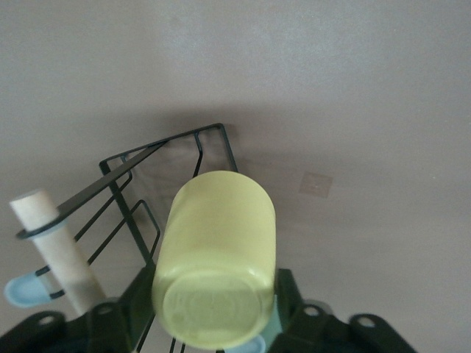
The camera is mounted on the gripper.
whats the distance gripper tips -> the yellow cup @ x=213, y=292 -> 39 millimeters
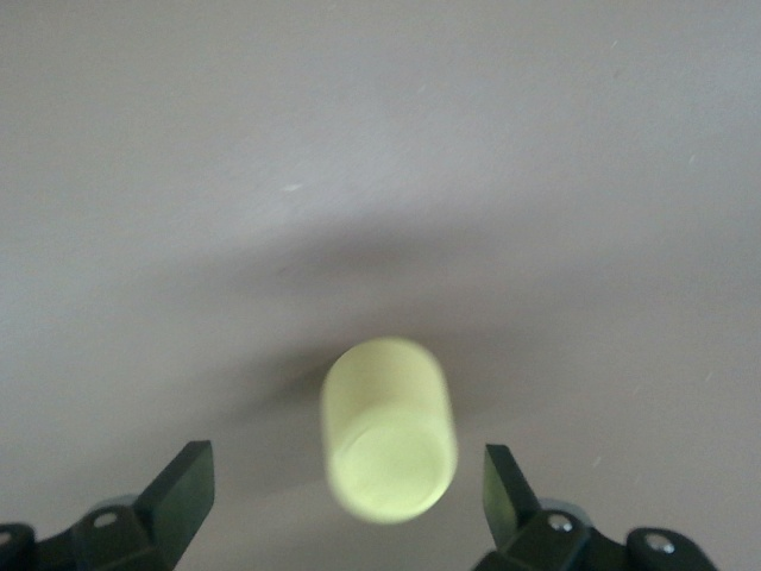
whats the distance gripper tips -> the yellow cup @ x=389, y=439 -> 41 millimeters
